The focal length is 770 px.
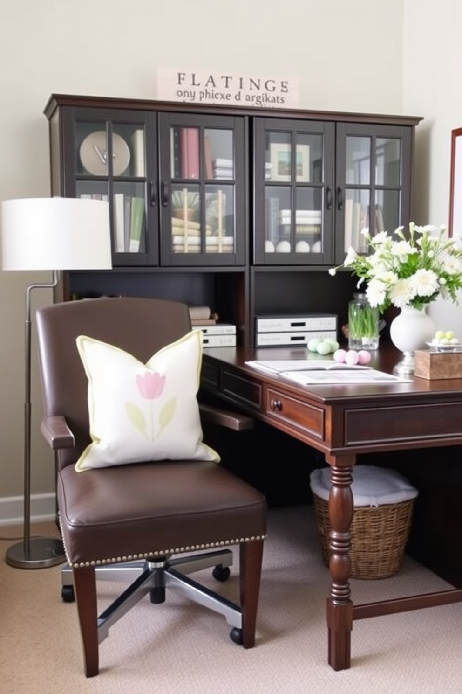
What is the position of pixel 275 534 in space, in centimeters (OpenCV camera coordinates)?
(18, 74, 302)

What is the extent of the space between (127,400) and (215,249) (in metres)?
0.93

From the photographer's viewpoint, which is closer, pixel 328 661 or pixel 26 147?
pixel 328 661

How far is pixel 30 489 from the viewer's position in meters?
2.98

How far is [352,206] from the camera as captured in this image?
10.3 feet

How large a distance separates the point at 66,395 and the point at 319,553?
1.11m

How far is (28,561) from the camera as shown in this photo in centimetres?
271

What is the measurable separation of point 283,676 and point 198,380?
89 cm

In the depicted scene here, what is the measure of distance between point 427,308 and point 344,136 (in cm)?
81

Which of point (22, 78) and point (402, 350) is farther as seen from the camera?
point (22, 78)

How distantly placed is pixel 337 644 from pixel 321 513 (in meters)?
0.71

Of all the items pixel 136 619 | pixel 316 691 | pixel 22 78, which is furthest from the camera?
pixel 22 78

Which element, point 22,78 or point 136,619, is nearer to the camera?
point 136,619

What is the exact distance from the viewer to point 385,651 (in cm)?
213

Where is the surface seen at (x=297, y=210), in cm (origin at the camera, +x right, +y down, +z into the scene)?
(27, -54, 307)

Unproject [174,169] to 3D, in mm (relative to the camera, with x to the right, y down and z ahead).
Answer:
(-214, -677, 2926)

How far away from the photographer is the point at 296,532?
3039mm

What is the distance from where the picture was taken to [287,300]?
3.38 meters

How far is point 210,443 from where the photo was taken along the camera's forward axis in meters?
3.21

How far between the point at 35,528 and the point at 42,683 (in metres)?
1.20

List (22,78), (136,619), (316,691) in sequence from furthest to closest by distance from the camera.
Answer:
1. (22,78)
2. (136,619)
3. (316,691)

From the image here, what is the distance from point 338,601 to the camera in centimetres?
202

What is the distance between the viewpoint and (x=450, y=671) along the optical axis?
202 centimetres
